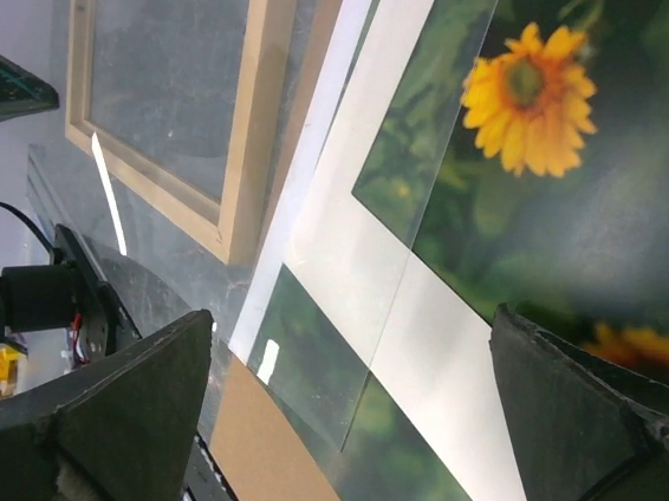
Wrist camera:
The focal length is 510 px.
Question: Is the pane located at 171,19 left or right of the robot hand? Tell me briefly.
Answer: Confirmed: left.

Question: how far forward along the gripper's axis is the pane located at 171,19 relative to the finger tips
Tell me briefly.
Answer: 0.246 meters.

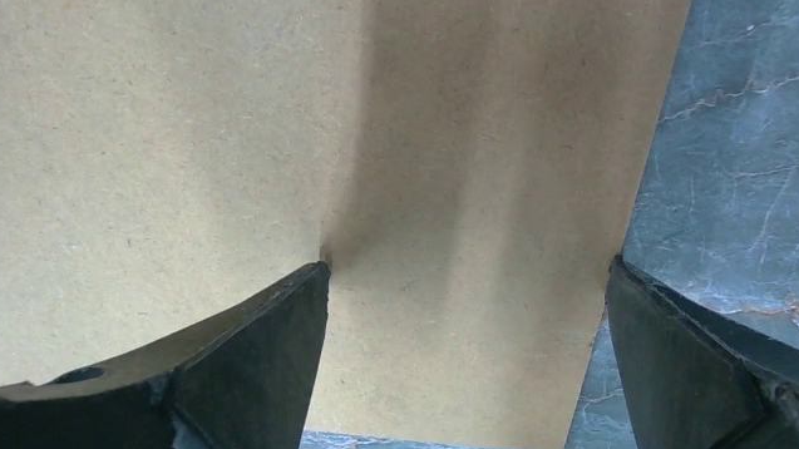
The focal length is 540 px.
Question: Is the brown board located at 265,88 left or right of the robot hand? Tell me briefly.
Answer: Confirmed: left.

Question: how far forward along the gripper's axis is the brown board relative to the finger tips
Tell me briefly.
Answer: 0.021 meters.

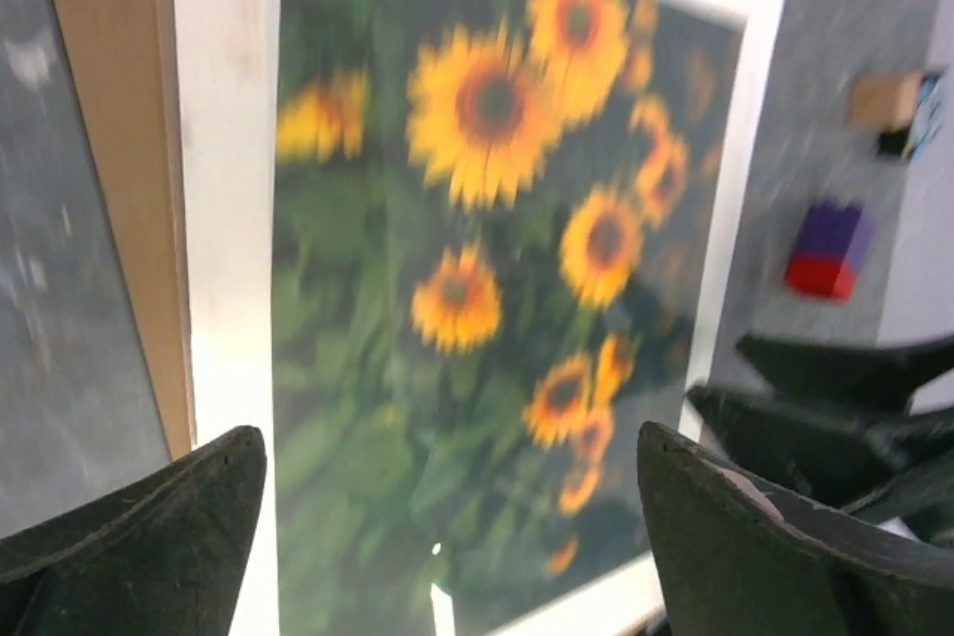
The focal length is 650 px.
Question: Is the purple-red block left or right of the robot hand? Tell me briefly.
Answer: Confirmed: right.

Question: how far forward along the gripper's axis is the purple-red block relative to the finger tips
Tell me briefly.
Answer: 0.244 meters.

